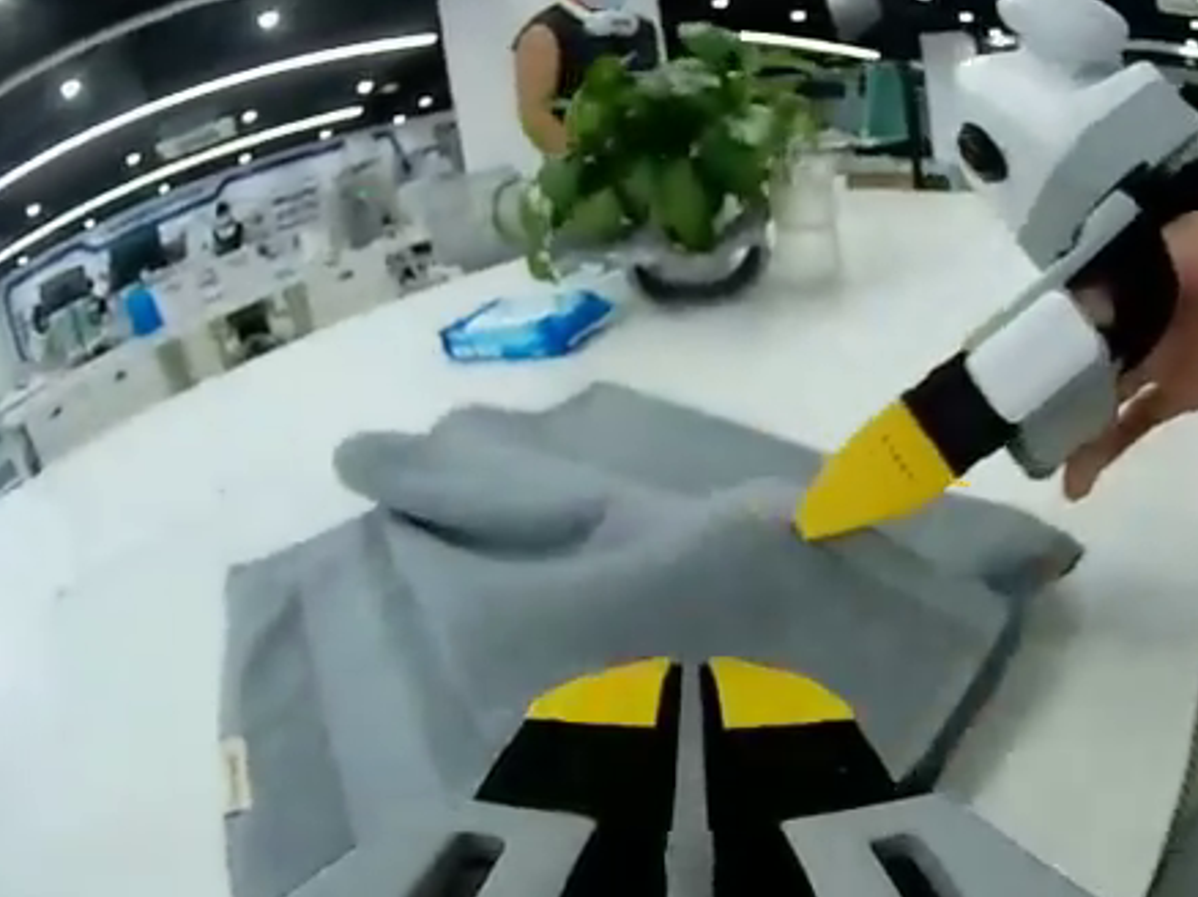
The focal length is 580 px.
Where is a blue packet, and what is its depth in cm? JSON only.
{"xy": [540, 326], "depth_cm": 53.4}
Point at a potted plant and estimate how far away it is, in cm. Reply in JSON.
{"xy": [663, 190], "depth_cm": 51.8}
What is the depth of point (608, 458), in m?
0.336
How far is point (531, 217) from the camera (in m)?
0.602
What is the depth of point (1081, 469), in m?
0.145
